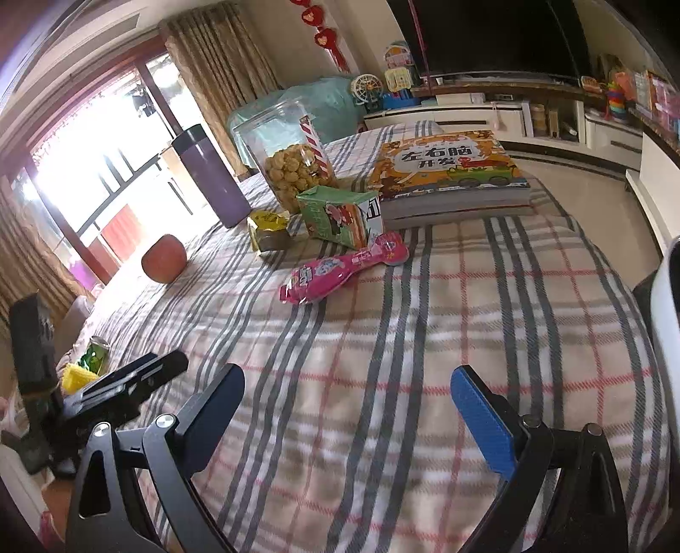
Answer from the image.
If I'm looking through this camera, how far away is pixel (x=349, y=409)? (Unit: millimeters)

138 mm

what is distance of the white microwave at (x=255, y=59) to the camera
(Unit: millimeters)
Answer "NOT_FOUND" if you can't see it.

NOT_FOUND

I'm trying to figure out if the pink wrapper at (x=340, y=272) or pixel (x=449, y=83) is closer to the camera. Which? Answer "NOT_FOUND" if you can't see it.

The pink wrapper at (x=340, y=272)

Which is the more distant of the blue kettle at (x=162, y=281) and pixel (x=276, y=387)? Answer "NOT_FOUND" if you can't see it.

NOT_FOUND

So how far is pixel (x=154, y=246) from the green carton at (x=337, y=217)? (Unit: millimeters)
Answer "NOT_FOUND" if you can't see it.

362 mm

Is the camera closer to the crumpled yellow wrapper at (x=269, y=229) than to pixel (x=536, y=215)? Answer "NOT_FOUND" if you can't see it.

No

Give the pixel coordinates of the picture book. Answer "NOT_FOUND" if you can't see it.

(x=446, y=169)

